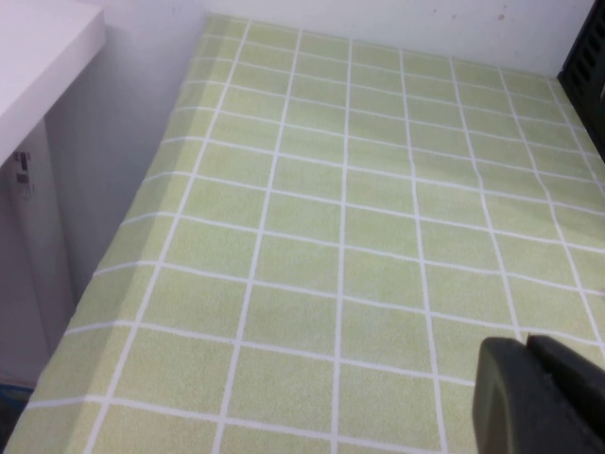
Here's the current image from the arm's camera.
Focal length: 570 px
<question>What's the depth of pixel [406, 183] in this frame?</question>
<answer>0.391 meters</answer>
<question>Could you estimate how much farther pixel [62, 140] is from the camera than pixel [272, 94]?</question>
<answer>0.171 meters</answer>
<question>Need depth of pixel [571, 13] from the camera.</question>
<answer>0.525 meters</answer>
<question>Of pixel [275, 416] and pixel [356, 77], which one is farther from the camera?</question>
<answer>pixel [356, 77]</answer>
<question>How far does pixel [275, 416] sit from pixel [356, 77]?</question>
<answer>0.331 meters</answer>
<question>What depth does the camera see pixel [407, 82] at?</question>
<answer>0.501 meters</answer>
